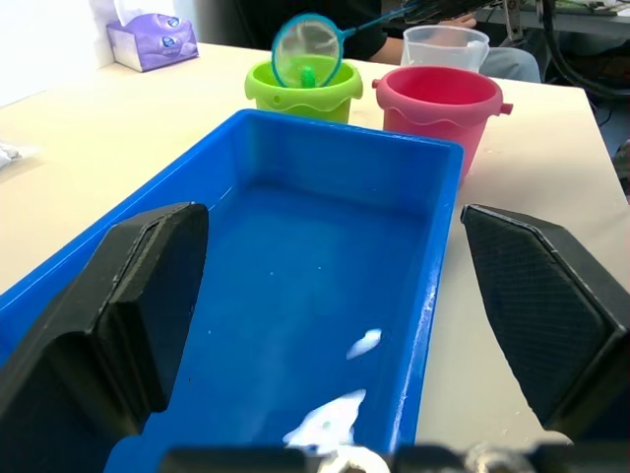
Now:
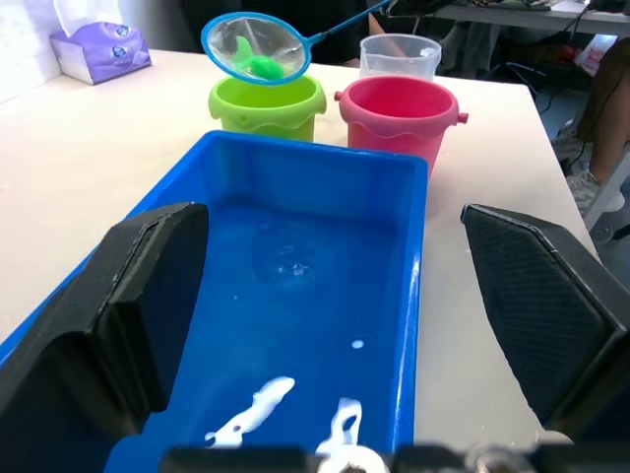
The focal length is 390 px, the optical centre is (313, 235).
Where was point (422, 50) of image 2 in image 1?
[469, 43]
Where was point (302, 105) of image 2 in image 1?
[337, 88]
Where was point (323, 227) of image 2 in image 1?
[349, 213]
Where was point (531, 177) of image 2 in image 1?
[580, 180]
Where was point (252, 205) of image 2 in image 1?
[279, 188]
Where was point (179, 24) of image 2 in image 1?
[229, 20]
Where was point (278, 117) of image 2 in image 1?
[310, 98]
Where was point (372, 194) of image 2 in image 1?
[402, 181]
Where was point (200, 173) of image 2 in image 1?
[228, 150]
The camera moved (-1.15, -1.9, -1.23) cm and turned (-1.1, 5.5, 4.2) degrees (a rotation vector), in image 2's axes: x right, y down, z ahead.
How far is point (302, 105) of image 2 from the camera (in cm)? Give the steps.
Same point in image 1: (337, 88)
Lens distortion: small
Without the rotation = (337, 88) rotated by (1.1, -5.5, -4.2) degrees = (288, 79)
Shift in y = 79 - 105 = -26 px
Pixels from centre = 79 - 235 = -156 px
Depth = (focal length * move down - pixels from centre * move ahead) / shift = (390 * (-1.9) - (-156) * (-1.23)) / (-26) = (-741 - 191.88) / (-26) = -932.88 / (-26) = 35.9 cm
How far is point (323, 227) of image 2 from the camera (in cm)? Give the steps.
Same point in image 1: (349, 213)
Lens distortion: small
Without the rotation = (349, 213) rotated by (1.1, -5.5, -4.2) degrees = (310, 204)
Shift in y = 204 - 227 = -23 px
Pixels from centre = 204 - 235 = -31 px
Depth = (focal length * move down - pixels from centre * move ahead) / shift = (390 * (-1.9) - (-31) * (-1.23)) / (-23) = (-741 - 38.13) / (-23) = -779.13 / (-23) = 33.9 cm
